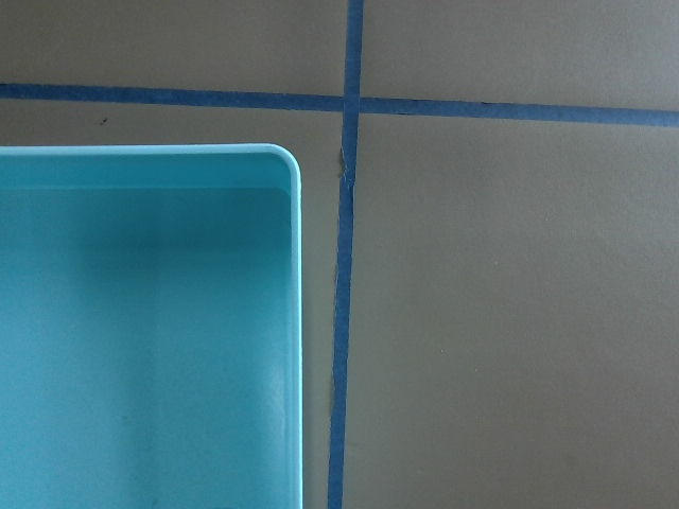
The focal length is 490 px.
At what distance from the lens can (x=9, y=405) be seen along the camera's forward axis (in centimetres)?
32.6

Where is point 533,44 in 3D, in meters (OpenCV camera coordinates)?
(0.127, -0.138, 0.324)

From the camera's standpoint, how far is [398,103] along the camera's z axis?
1.063ft

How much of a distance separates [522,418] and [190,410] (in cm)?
22.6

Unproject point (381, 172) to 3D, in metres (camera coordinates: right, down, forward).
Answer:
(0.027, -0.054, 0.326)

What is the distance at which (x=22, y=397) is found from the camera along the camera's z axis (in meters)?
0.326

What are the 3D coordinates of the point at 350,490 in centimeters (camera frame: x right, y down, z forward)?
(0.7, 16.3, 33.6)

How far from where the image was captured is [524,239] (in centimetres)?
33.1

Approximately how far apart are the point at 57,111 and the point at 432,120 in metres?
0.245

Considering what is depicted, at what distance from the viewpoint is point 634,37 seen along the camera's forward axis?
32.5 cm

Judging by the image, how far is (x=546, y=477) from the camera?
339 mm

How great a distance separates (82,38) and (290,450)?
0.303 meters

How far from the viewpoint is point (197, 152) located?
0.733 ft

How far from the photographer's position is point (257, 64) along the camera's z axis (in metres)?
0.321

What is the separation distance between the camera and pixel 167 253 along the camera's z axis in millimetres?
323

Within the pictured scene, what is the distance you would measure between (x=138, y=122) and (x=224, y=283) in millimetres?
119

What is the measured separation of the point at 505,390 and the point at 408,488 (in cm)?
9.4

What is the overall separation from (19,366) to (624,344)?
16.06 inches
